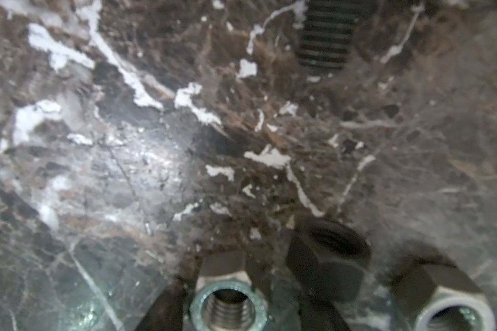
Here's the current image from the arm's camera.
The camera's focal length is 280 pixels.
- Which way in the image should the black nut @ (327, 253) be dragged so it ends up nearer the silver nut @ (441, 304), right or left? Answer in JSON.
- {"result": "right"}
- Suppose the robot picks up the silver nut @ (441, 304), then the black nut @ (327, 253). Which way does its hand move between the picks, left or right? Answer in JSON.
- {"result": "left"}
